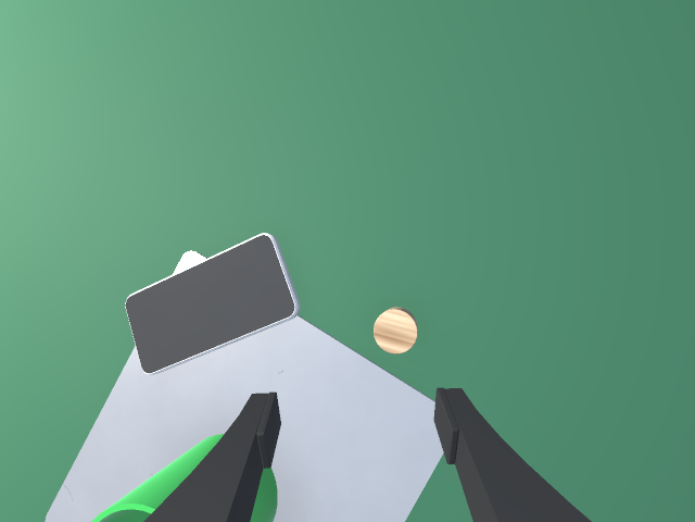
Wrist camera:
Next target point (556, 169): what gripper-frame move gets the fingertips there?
14.1 cm to the right, 5.9 cm up, 15.0 cm forward
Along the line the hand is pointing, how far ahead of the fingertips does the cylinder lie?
9.8 cm
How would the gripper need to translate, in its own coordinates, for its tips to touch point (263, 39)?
7.8 cm to the left, 16.1 cm up, 25.2 cm forward
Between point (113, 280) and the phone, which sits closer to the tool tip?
the phone
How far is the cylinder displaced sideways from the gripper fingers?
2.8 cm to the right
